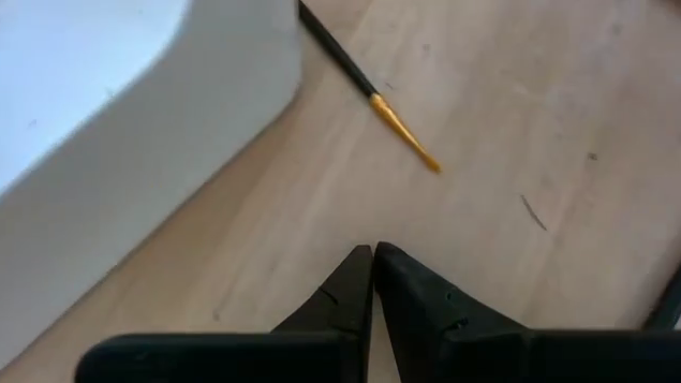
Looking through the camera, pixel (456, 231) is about 9.8cm away.
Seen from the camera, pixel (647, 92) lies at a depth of 10.3cm.
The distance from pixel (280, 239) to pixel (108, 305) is 6.0cm.
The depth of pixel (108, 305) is 10.8cm.
